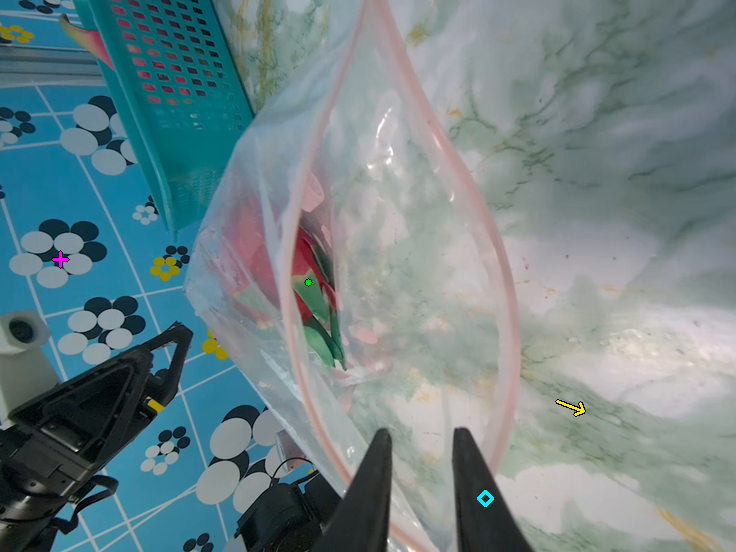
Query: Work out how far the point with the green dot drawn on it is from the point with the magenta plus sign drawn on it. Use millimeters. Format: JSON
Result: {"estimate_mm": 573}
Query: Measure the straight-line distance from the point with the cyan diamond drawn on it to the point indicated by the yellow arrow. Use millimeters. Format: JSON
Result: {"estimate_mm": 103}
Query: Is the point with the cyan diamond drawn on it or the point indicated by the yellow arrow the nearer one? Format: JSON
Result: {"estimate": "point with the cyan diamond drawn on it"}
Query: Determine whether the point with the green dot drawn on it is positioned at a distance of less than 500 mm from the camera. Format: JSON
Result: {"estimate": true}
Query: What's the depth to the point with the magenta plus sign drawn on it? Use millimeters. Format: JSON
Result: {"estimate_mm": 625}
